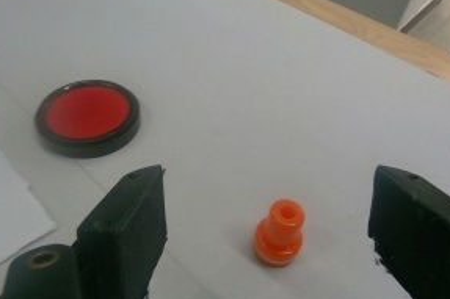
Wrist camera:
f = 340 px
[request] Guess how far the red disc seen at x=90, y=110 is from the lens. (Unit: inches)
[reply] 9 in
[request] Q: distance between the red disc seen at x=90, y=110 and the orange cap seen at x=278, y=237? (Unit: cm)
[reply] 16 cm
